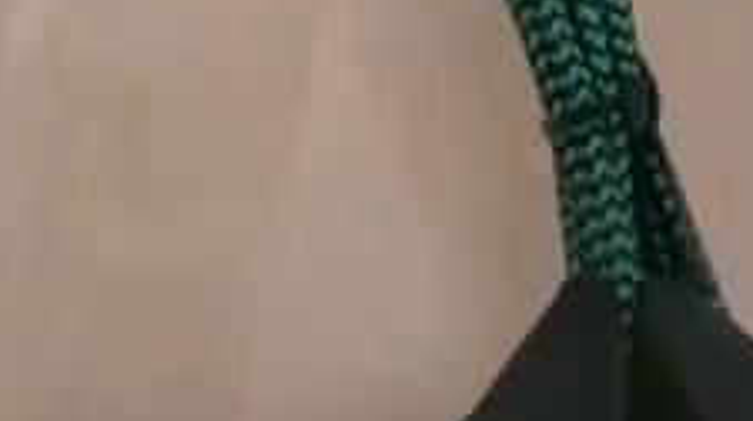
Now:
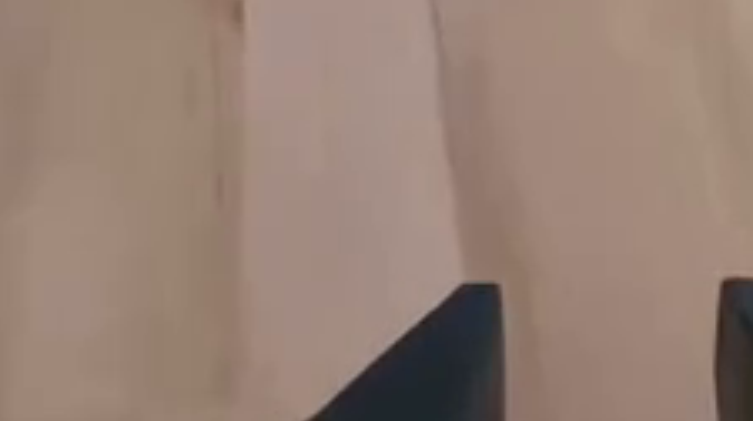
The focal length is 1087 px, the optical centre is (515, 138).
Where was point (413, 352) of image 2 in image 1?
on the gripper
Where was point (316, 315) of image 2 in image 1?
hidden
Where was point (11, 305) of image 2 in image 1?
[280, 227]
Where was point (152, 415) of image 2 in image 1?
out of view
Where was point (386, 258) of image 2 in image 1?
out of view
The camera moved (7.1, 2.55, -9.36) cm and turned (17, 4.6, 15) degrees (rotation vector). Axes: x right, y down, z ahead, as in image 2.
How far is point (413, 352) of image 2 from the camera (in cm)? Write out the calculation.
Same point in image 1: it moves with the camera, so can't triangulate
Depth by eye ≈ 8.5 cm
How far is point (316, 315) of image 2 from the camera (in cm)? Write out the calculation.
Same point in image 1: hidden, so can't triangulate
Depth by eye ≈ 22.0 cm
